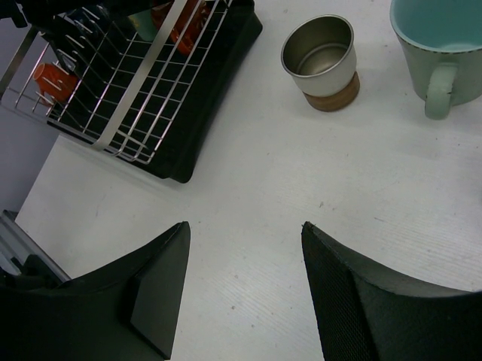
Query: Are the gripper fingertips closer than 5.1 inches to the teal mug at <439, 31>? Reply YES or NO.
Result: NO.
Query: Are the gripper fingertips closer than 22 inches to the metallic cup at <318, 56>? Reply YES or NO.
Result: YES.
